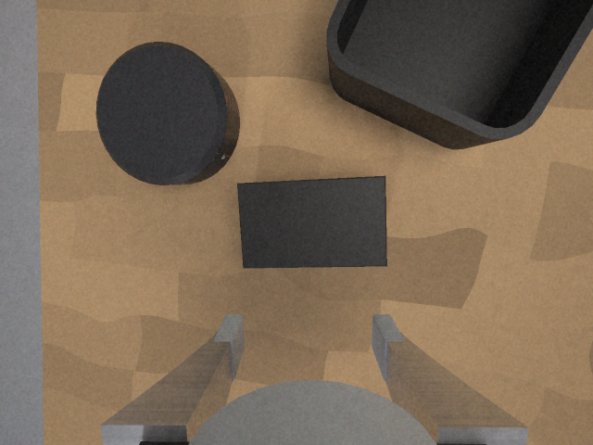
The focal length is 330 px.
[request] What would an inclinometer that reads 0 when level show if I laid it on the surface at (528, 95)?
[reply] about 90°
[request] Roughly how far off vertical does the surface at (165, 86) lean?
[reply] about 90°
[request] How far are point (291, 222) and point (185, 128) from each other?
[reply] about 85mm
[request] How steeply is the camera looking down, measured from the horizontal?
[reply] about 79°
